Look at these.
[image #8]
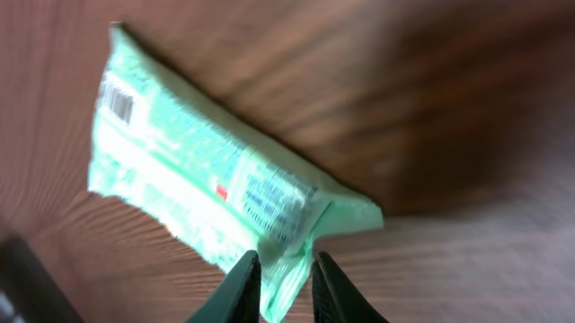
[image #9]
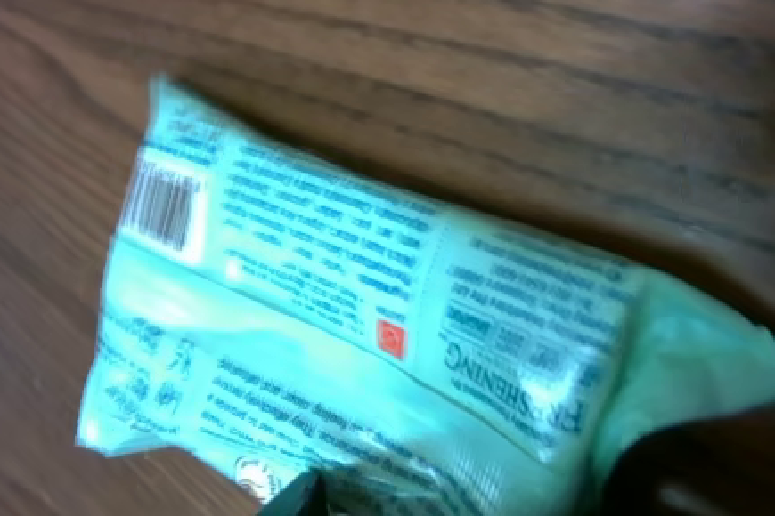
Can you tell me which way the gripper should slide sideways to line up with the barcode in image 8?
left
